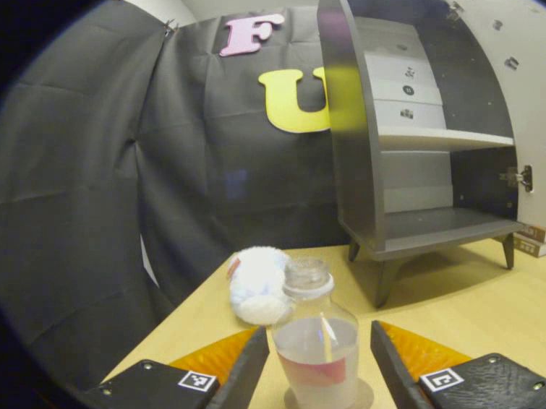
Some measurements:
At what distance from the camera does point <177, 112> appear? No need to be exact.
I'd estimate 84 cm.

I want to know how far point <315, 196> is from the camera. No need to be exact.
Estimated at 80 cm.

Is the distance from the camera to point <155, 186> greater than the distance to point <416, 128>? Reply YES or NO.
YES.

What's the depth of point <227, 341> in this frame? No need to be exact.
Around 12 cm.

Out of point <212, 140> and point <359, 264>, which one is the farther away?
Looks like point <212, 140>.

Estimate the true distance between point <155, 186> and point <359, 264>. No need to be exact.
Estimated: 81 cm.

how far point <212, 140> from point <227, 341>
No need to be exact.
About 83 cm, straight-line.

